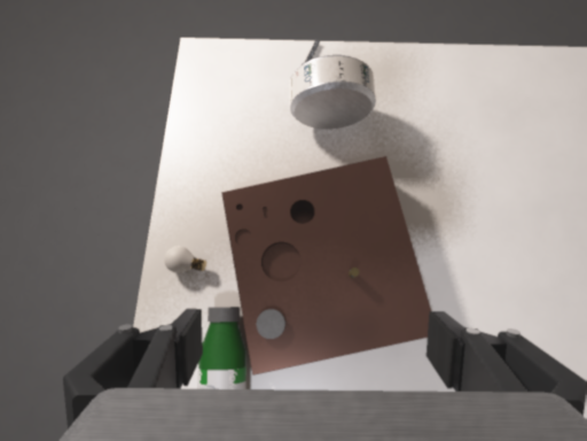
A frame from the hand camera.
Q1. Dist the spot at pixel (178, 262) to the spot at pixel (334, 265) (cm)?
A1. about 15.1 cm

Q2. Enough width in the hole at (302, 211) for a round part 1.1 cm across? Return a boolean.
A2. true

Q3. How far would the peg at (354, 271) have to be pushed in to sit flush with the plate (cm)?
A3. about 2.1 cm

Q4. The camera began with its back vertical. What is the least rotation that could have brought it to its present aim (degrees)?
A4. about 76 deg

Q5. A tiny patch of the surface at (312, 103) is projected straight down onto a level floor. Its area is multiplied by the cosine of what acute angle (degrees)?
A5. about 90 deg

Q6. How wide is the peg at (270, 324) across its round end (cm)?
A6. about 2.4 cm

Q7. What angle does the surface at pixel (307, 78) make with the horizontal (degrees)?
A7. about 34 deg

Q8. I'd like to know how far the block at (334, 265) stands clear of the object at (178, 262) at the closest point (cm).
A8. about 3.3 cm

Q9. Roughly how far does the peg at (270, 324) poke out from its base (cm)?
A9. about 0.8 cm

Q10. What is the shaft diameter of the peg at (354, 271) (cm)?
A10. about 0.7 cm

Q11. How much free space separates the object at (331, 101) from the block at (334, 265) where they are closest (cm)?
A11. about 5.4 cm

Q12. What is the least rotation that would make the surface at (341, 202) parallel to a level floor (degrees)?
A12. about 0 deg

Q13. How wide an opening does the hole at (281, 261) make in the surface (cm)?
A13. about 3.6 cm

